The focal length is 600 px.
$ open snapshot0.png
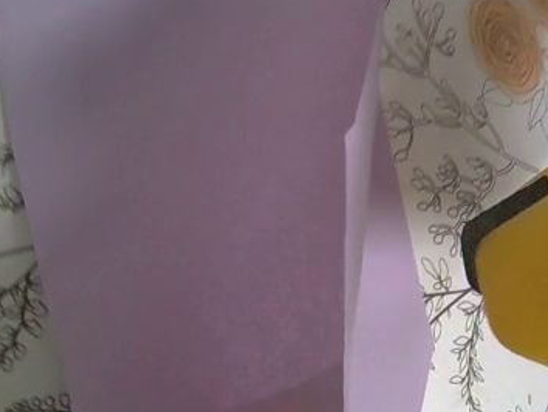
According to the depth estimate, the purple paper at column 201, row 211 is 14 centimeters from the camera.
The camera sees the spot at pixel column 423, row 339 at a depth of 16 centimeters.
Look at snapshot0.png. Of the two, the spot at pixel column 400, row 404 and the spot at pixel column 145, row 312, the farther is the spot at pixel column 400, row 404.
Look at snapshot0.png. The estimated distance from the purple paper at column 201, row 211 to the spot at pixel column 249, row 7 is 6 centimeters.
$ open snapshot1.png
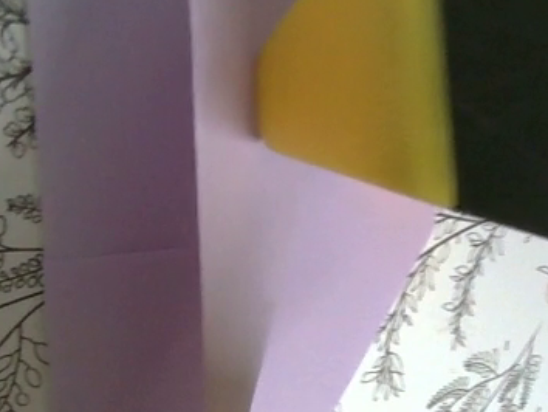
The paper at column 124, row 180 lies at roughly 11 centimeters from the camera.
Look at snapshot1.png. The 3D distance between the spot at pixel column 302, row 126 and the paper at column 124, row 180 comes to 4 centimeters.
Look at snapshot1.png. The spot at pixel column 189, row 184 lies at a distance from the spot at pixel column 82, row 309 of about 3 centimeters.
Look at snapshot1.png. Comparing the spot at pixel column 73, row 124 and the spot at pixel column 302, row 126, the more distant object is the spot at pixel column 73, row 124.
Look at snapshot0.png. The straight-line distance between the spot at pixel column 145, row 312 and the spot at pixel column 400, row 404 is 7 centimeters.
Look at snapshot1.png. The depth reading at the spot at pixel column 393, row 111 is 6 centimeters.
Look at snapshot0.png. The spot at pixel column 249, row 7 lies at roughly 16 centimeters from the camera.
